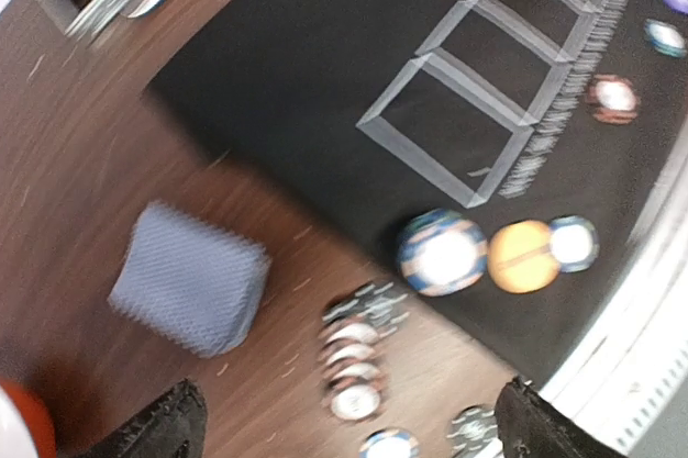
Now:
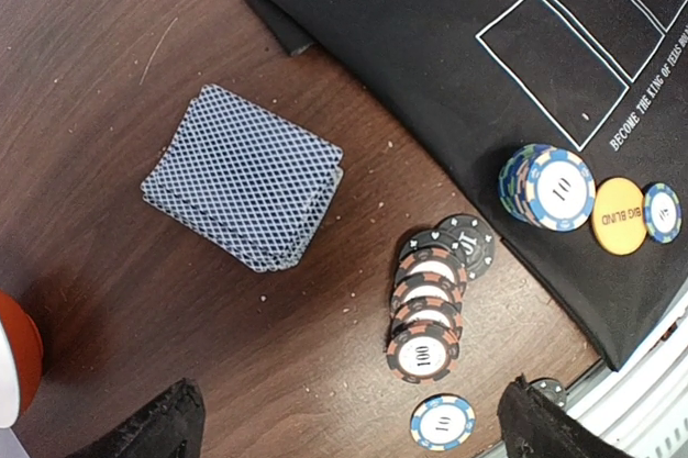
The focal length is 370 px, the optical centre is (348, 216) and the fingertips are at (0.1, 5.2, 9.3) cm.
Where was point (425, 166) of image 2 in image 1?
[337, 245]
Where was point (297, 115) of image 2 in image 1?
[225, 218]
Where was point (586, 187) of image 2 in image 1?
[475, 248]
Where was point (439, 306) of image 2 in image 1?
[365, 360]
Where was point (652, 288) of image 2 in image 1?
[566, 314]
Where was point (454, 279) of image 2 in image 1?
[375, 336]
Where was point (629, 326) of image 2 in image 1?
[546, 353]
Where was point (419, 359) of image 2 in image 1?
[353, 406]
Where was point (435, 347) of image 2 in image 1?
[366, 394]
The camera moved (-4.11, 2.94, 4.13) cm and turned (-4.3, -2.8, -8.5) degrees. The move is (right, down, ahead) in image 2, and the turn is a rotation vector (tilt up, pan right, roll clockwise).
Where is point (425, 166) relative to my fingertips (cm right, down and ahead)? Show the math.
In image 1: (337, 245)
Lens distortion: small
Without the rotation = (337, 245) rotated by (4.3, 2.8, 8.5) degrees = (353, 217)
Disparity in x = 353 - 425 = -72 px
Pixels from centre = 353 - 348 = 5 px
Depth = (focal length * move right - pixels from centre * move ahead) / disparity = (370 * (-4.11) - 5 * 4.13) / (-72) = (-1520.7 - 20.65) / (-72) = -1541.35 / (-72) = 21.4 cm
Right of the camera: about 4.6 cm
Down from the camera: about -3.0 cm
Offset = (right, down, depth) - fingertips = (4.6, -3.0, 21.4) - (0.1, 5.2, 9.3) = (4.5, -8.2, 12.1) cm
Between the fingers? no
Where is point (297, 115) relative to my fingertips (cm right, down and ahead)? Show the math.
In image 1: (225, 218)
Lens distortion: small
Without the rotation = (225, 218) rotated by (4.3, 2.8, 8.5) degrees = (247, 174)
Disparity in y = 174 - 115 = 59 px
Pixels from centre = 174 - 216 = -42 px
Depth = (focal length * move down - pixels from centre * move ahead) / disparity = (370 * 2.94 - (-42) * 4.13) / 59 = (1087.8 - (-173.46)) / 59 = 1261.26 / 59 = 21.4 cm
Right of the camera: about -3.0 cm
Down from the camera: about -6.0 cm
Offset = (right, down, depth) - fingertips = (-3.0, -6.0, 21.4) - (0.1, 5.2, 9.3) = (-3.1, -11.2, 12.1) cm
Between the fingers? no
